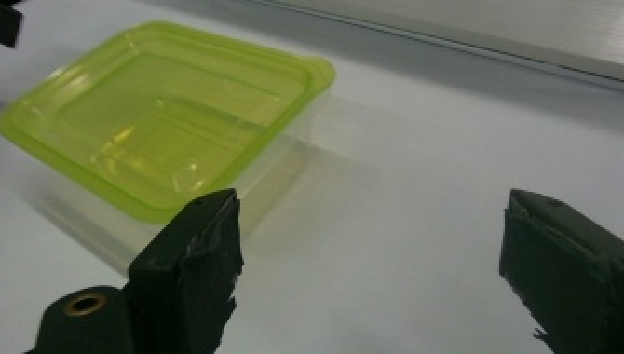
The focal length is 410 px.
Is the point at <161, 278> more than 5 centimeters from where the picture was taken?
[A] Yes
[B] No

[A] Yes

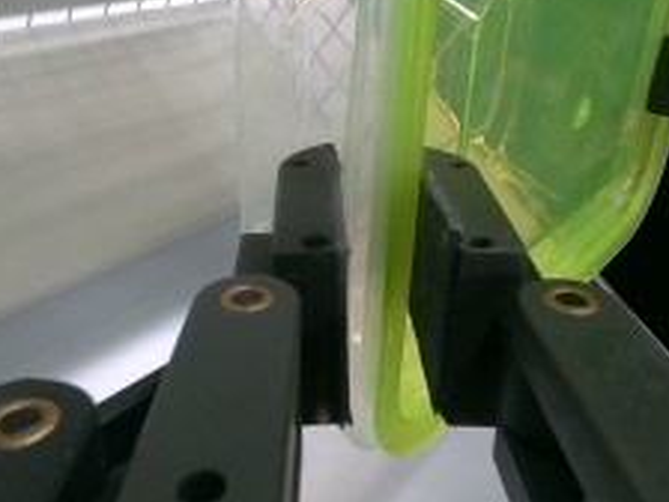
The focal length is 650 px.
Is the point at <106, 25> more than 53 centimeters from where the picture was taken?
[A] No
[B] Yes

[A] No

